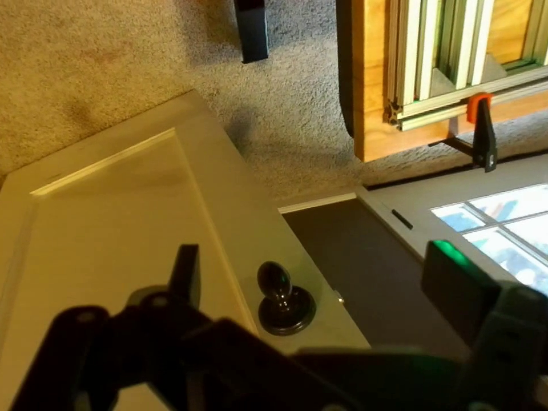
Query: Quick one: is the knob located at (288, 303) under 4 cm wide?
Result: no
